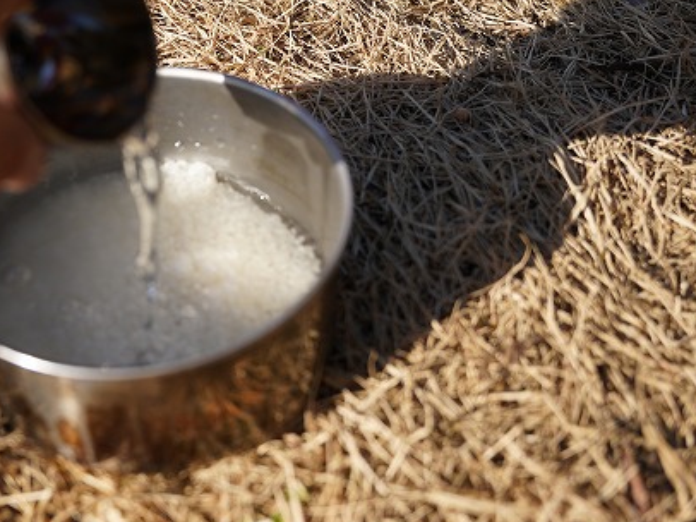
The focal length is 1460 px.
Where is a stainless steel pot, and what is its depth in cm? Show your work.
Location: (206, 378)
Edges: (42, 440), (316, 124)
Size in the image = √((316 − 42)² + (440 − 124)²) = 418 px
Physical size ≈ 11.5 cm
Depth = focal length × physical size ÷ size in the image = 1460 × 11.5 ÷ 418 = 40.2 cm
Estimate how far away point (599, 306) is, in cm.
43.9
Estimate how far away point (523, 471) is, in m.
0.399
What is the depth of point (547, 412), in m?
0.412
